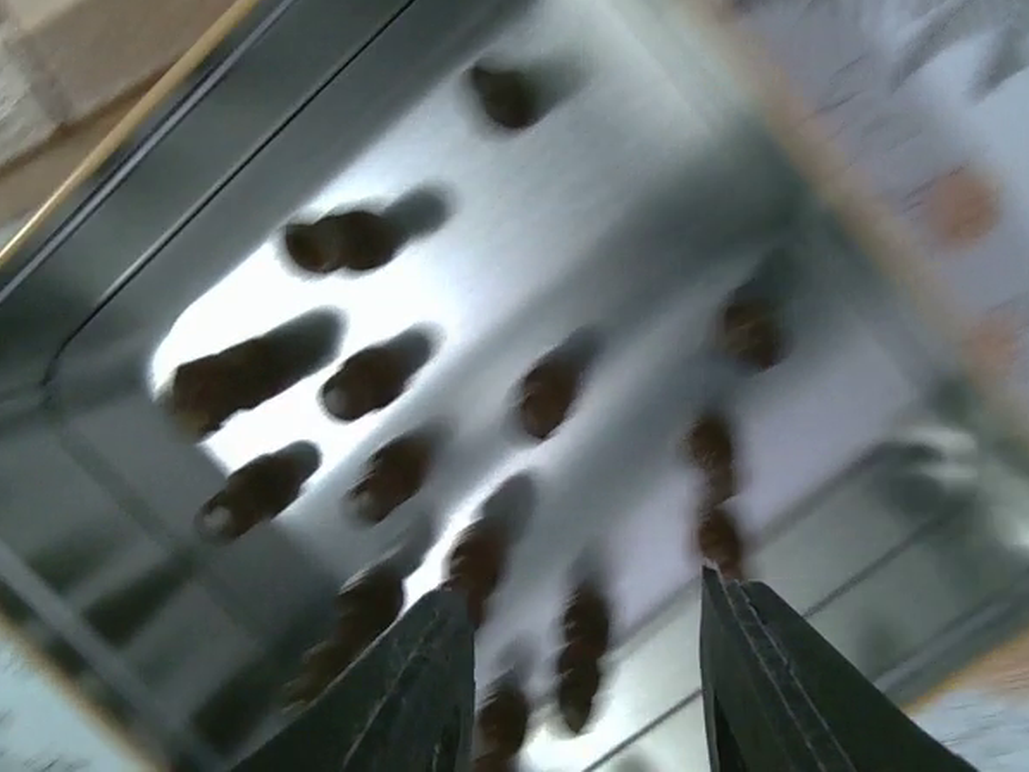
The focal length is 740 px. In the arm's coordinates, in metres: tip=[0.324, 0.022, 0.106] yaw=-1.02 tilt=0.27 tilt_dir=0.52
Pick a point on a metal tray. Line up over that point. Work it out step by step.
Metal tray: pixel (611, 216)
Spot straight below the gripper: (602, 432)
Error right in the image ≈ 0.003 m
Error up in the image ≈ 0.055 m
Image right, in the arm's axes = (cos(yaw), sin(yaw)) = (cos(-1.02), sin(-1.02)) = (0.523, -0.852)
Image up, in the arm's axes = (-sin(yaw), cos(yaw)) = (0.852, 0.523)
Move = error right × image right + error up × image up = 0.003 × (0.523, -0.852) + 0.055 × (0.852, 0.523) = (0.048, 0.026) m
Goal = tip + move = (0.324, 0.022) + (0.048, 0.026) = (0.372, 0.048) m
Distance to move = √(0.048² + 0.026²) = 0.055 m
Lined up already (within 0.02 m)? 0.055 ≥ 0.02, so no
